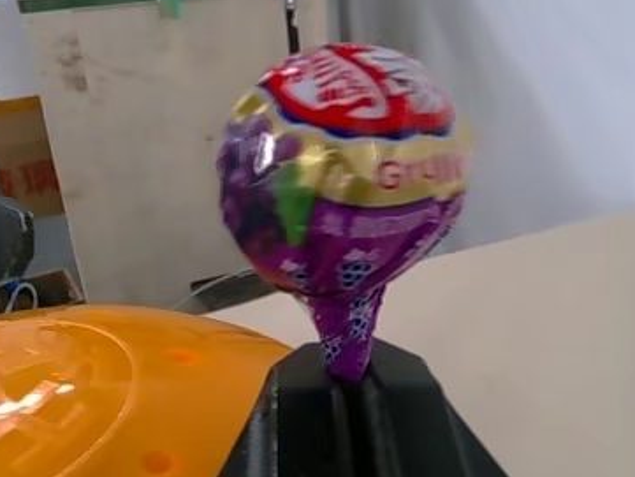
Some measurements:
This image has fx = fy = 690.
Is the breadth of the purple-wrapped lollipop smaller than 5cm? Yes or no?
yes
